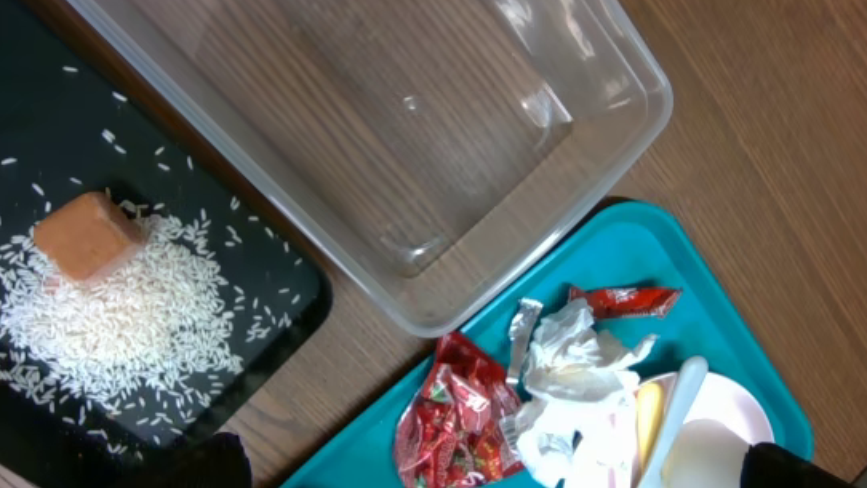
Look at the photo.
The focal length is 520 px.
If the hand sits mid-frame, which side of it, right or left, has more room to spare because of the black tray seen at <51, 108>?

right

To centre the teal tray seen at <631, 250> in view, should the wrist camera pan left or right?

right

Taking x to grow rightward, would the offset dx = x_centre - x_object for the teal tray seen at <631, 250> be positive or negative?

negative

